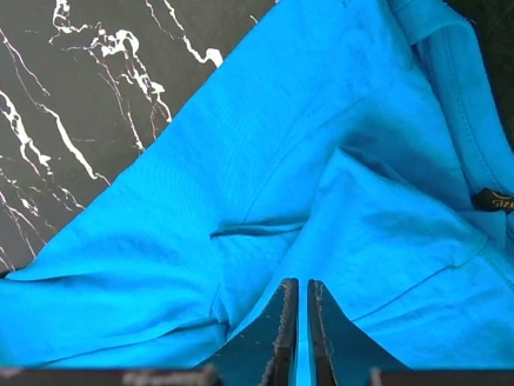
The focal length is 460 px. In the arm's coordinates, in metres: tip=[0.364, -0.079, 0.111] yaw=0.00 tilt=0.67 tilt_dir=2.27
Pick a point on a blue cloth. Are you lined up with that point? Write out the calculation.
Blue cloth: at (329, 158)
Spot straight below the gripper: (383, 210)
Offset right in the image ≈ -0.032 m
Offset up in the image ≈ 0.020 m
Image right, in the arm's axes = (cos(yaw), sin(yaw)) = (cos(0.00), sin(0.00)) = (1.000, 0.000)
Image up, in the arm's axes = (-sin(yaw), cos(yaw)) = (0.000, 1.000)
Move = offset right × image right + offset up × image up = -0.032 × (1.000, 0.000) + 0.020 × (0.000, 1.000) = (-0.032, 0.020) m
Goal = tip + move = (0.364, -0.079) + (-0.032, 0.020) = (0.332, -0.059) m
Length of the move = √((-0.032)² + 0.020²) = 0.038 m
Lined up (within 0.02 m)? 0.038 ≥ 0.02, so no
